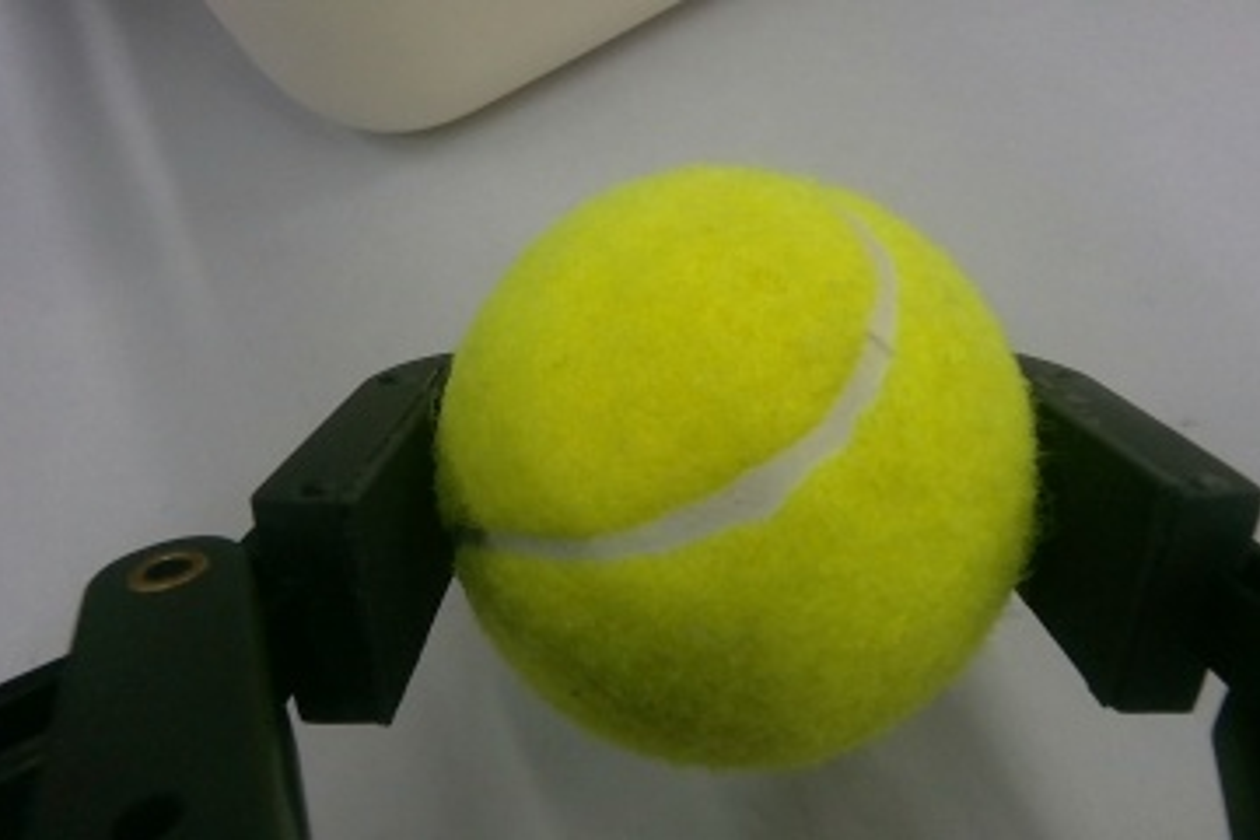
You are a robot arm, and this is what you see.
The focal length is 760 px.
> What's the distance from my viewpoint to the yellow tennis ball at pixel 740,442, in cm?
Its depth is about 6.6 centimeters.
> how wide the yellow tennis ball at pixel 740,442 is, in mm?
62 millimeters or so.
